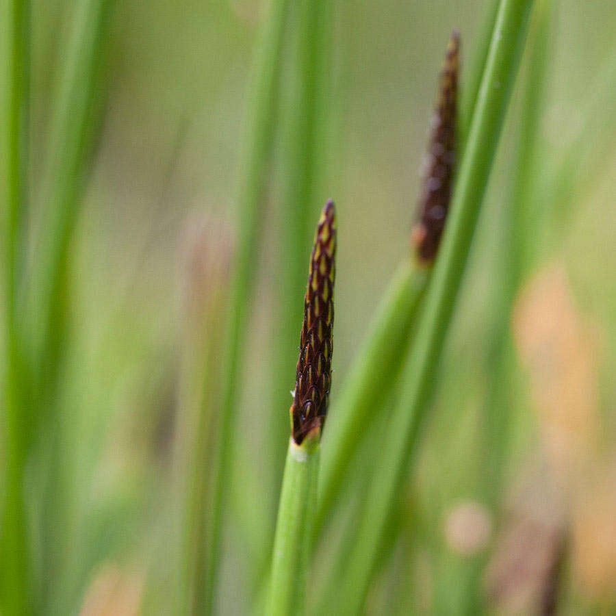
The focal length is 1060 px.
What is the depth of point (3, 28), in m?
0.09
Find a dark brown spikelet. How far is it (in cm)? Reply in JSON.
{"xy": [317, 333], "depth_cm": 7.4}
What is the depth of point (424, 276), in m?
0.09
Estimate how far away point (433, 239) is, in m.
0.09
